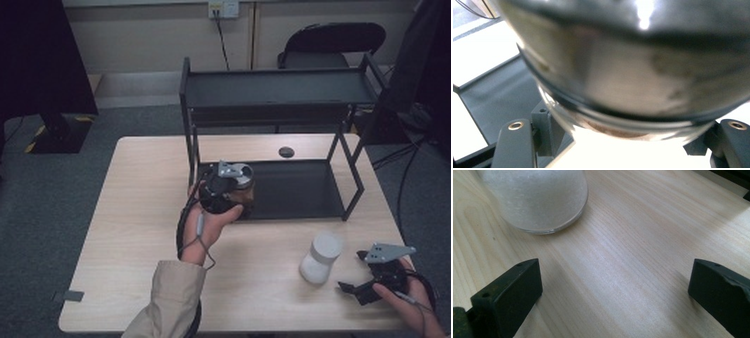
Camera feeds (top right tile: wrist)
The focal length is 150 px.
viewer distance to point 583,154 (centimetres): 24.7
